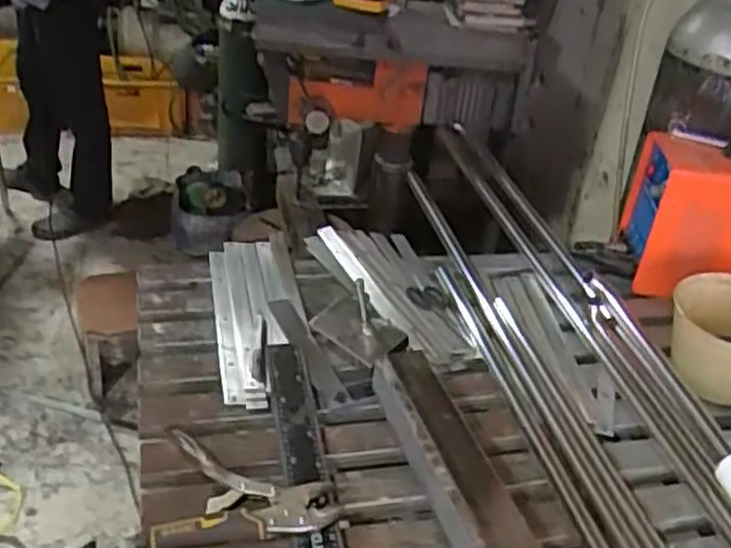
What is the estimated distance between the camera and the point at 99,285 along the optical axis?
2.356 meters

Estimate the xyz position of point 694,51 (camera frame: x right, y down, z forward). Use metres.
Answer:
(0.519, -0.351, 1.220)

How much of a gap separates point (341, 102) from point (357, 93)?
54 mm

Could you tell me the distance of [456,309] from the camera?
1.225m

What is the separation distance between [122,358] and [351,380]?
1.482 m

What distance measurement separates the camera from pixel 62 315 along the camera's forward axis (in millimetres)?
2431

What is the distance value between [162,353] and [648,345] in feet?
2.254

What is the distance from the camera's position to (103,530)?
186.5 cm

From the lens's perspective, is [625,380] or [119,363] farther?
[119,363]

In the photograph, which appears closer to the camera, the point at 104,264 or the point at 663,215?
the point at 663,215

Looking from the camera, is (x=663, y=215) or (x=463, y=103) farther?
(x=463, y=103)

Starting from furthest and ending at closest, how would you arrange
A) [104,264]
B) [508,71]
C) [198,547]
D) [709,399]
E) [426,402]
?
[104,264] > [508,71] > [709,399] > [426,402] > [198,547]

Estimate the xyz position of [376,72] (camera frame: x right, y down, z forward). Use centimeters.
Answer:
(2.3, -41.5, 162.0)

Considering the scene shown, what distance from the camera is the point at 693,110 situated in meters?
1.279

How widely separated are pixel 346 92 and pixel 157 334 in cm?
82.8

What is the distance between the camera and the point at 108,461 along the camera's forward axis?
205.6 centimetres

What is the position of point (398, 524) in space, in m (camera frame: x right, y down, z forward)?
(0.036, 0.268, 0.856)

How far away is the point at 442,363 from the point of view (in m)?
1.078

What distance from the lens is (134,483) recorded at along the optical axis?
79.47 inches

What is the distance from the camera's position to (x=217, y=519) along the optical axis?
82.0 centimetres

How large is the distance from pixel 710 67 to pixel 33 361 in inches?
74.37

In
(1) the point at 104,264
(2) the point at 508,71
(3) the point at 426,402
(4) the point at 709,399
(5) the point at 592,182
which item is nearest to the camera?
(3) the point at 426,402

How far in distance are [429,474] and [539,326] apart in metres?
0.398
